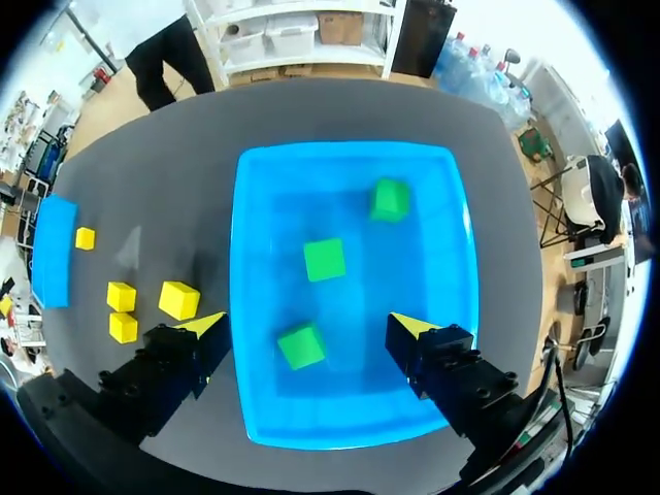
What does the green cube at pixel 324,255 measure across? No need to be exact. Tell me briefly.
The green cube at pixel 324,255: about 3 cm.
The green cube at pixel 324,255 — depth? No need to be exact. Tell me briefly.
Close to 17 cm.
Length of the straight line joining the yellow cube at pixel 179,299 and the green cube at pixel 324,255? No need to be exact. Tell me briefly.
roughly 14 cm
